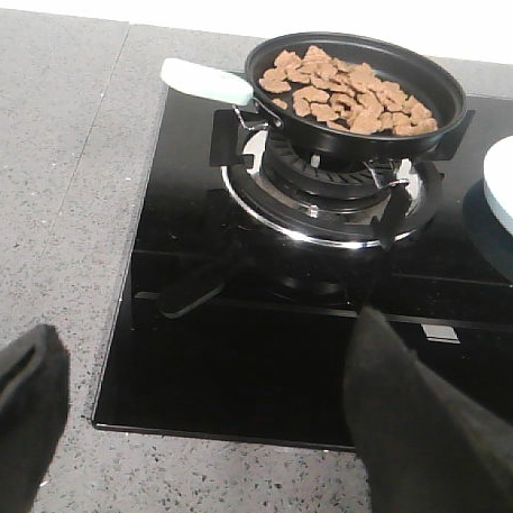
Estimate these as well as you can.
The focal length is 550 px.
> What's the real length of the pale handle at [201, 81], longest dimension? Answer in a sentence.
The actual length of the pale handle at [201, 81] is close to 62 mm.
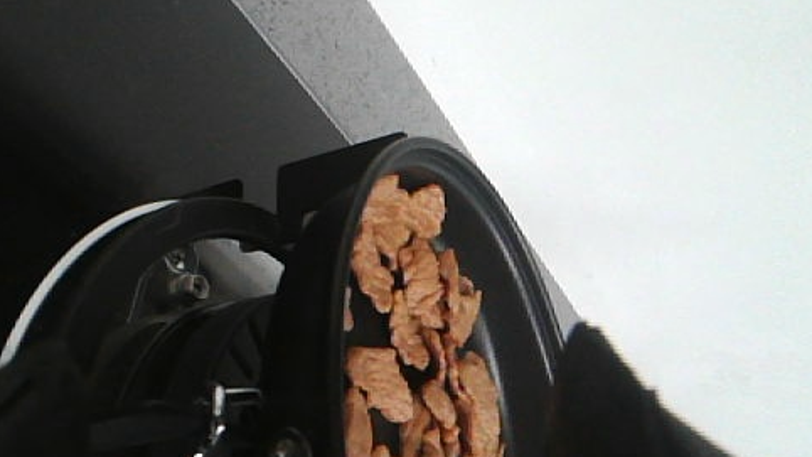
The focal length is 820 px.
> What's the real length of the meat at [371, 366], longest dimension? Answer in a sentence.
The actual length of the meat at [371, 366] is close to 22 mm.
